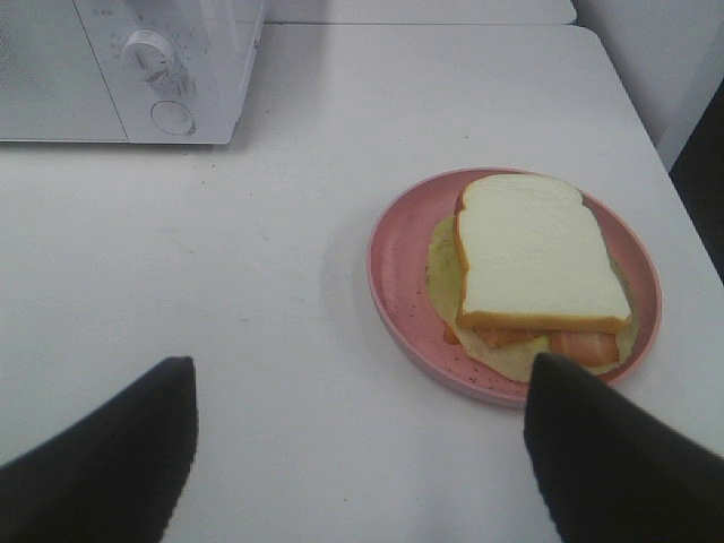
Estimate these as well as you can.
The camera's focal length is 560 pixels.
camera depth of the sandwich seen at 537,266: 38 centimetres.
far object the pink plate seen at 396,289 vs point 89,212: Point 89,212.
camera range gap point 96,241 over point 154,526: 37 centimetres.
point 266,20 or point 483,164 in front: Point 483,164.
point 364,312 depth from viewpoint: 42 centimetres.
